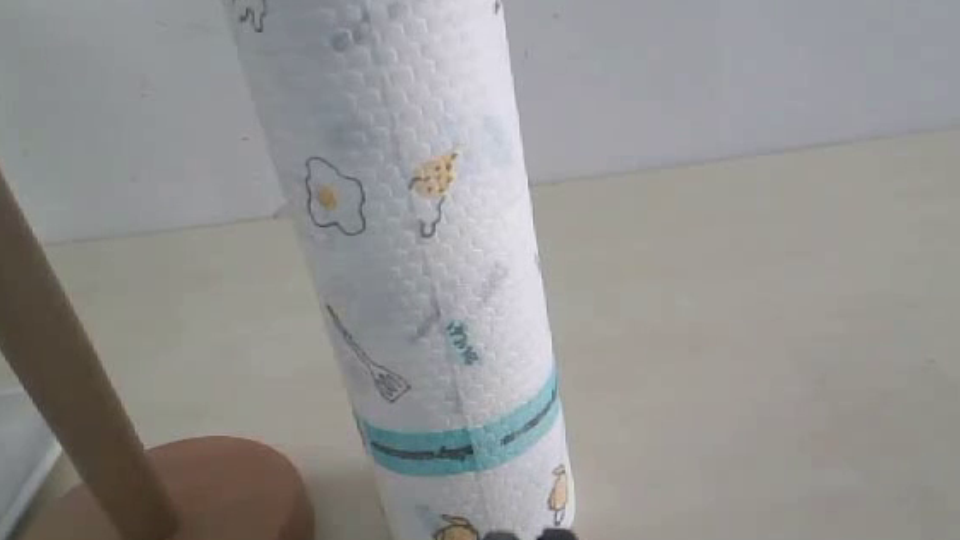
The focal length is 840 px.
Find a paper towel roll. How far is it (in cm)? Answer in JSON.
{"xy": [385, 94], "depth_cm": 23.6}
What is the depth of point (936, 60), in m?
0.630
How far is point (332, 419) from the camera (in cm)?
46.0
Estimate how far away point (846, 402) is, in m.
0.411
